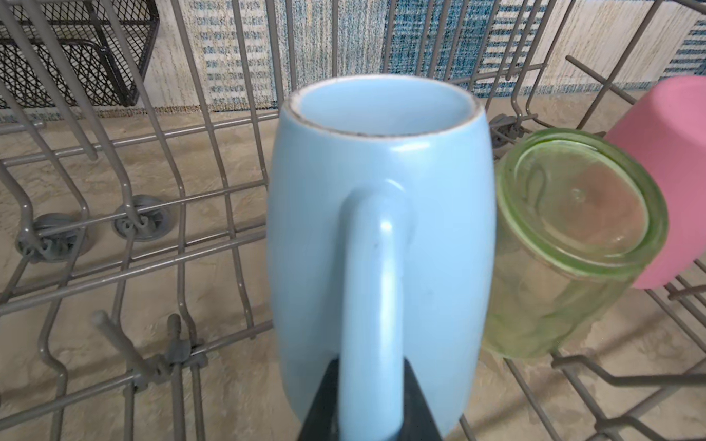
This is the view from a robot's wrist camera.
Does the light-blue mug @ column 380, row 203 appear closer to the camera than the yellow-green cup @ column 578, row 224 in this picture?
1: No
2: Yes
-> 2
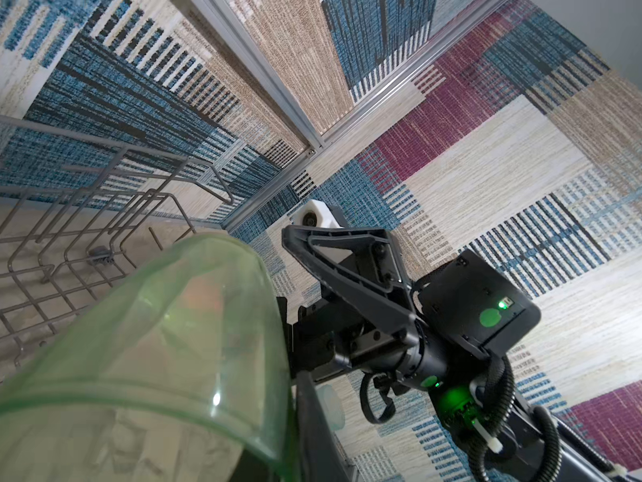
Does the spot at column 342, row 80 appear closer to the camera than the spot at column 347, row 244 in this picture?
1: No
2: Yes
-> 1
